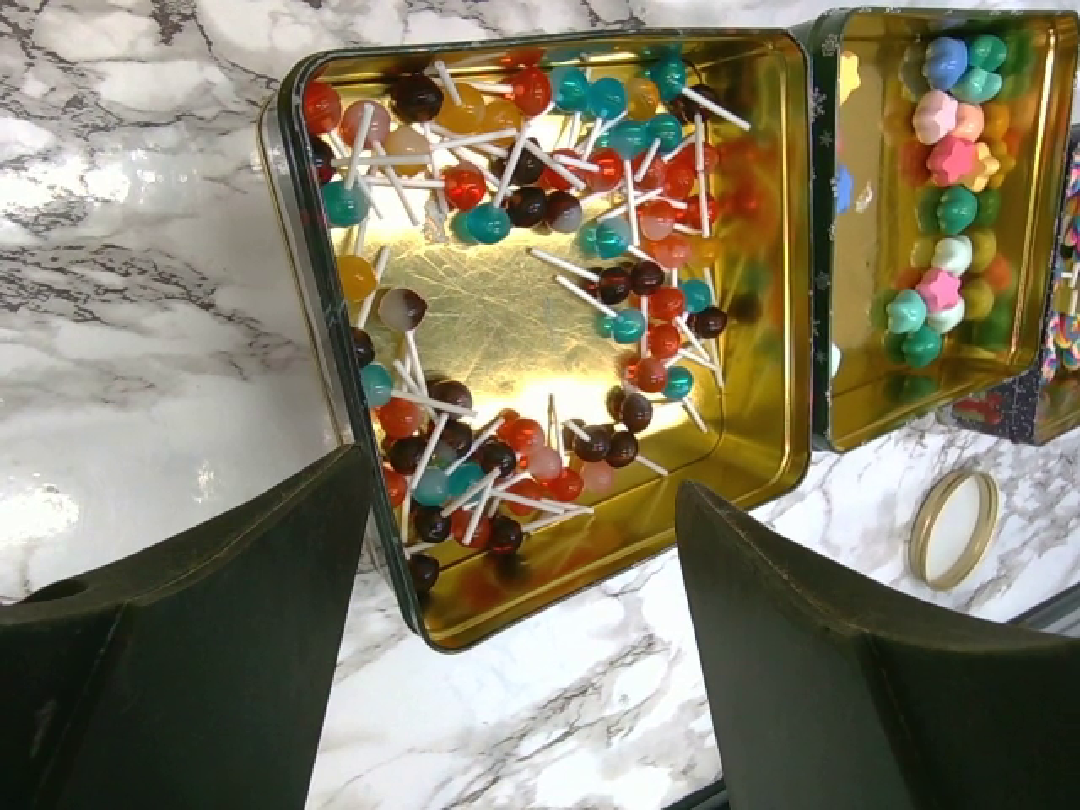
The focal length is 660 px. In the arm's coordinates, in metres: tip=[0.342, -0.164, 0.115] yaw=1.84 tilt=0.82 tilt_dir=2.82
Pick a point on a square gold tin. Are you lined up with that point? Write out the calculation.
Square gold tin: pixel (500, 329)
Going straight down, the gripper lands at: (398, 423)
Gap right in the picture ≈ 0.044 m
Gap up in the picture ≈ 0.027 m
Picture right, in the arm's axes = (cos(yaw), sin(yaw)) = (cos(1.84), sin(1.84)) = (-0.266, 0.964)
Picture up, in the arm's axes = (-sin(yaw), cos(yaw)) = (-0.964, -0.266)
Move = gap right * picture right + gap up * picture up = 0.044 * (-0.266, 0.964) + 0.027 * (-0.964, -0.266) = (-0.038, 0.035) m
New position = tip + move = (0.342, -0.164) + (-0.038, 0.035) = (0.304, -0.129) m
Length of the move = sqrt((-0.038)^2 + 0.035^2) = 0.052 m
Lined up (within 0.02 m)? 0.052 >= 0.02, so no
